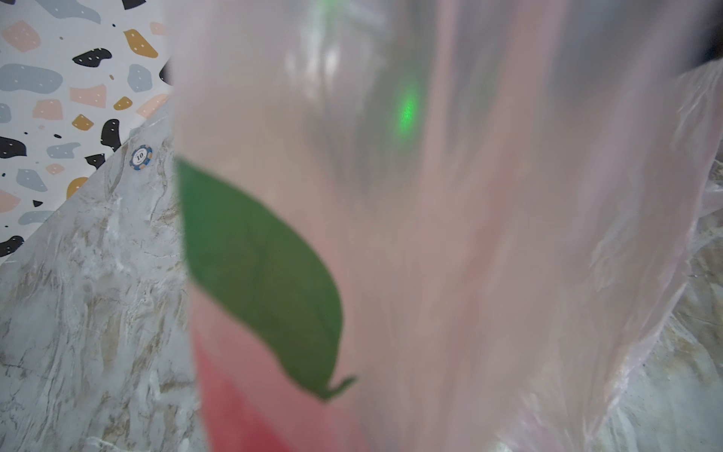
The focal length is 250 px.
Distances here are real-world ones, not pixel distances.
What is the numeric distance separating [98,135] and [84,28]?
141 mm

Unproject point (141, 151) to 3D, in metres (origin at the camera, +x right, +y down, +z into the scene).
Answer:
(-0.332, -0.124, 0.388)

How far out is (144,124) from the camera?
16.21 inches

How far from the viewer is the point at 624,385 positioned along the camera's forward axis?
17.9 cm

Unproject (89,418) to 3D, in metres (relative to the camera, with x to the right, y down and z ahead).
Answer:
(-0.307, 0.193, 0.288)

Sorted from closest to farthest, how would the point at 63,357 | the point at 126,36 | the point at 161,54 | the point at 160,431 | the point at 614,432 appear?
the point at 614,432, the point at 160,431, the point at 63,357, the point at 126,36, the point at 161,54

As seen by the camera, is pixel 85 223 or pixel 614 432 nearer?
pixel 614 432

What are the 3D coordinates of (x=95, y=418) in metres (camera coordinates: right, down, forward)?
(-0.297, 0.191, 0.286)

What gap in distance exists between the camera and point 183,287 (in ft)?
0.990

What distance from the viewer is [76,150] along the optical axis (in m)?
0.406

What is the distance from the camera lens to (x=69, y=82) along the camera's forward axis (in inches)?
14.08

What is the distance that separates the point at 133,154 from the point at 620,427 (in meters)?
0.619

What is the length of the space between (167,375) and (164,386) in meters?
0.010

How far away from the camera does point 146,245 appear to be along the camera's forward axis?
0.335 meters

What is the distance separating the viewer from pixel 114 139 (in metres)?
0.429

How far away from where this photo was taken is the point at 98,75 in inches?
14.64

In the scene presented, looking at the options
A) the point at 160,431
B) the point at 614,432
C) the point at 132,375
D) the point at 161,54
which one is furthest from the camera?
the point at 161,54

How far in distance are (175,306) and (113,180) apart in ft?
0.805

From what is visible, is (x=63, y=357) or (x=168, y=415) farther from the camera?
(x=63, y=357)

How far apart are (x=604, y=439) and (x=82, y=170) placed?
722 mm

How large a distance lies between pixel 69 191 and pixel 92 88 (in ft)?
0.573

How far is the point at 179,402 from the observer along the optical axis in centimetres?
26.4

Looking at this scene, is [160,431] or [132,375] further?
[132,375]
